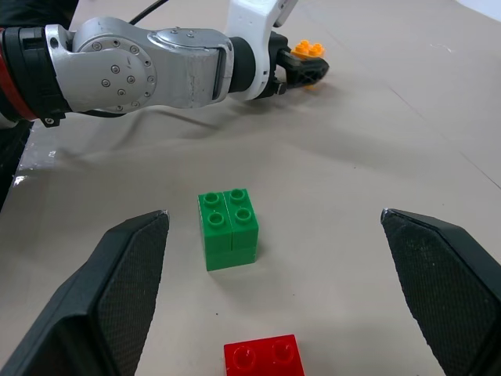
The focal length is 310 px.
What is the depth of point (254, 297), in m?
0.184
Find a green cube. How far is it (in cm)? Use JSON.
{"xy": [240, 211], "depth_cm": 18.3}
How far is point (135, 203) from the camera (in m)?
0.226
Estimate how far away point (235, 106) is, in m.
0.318
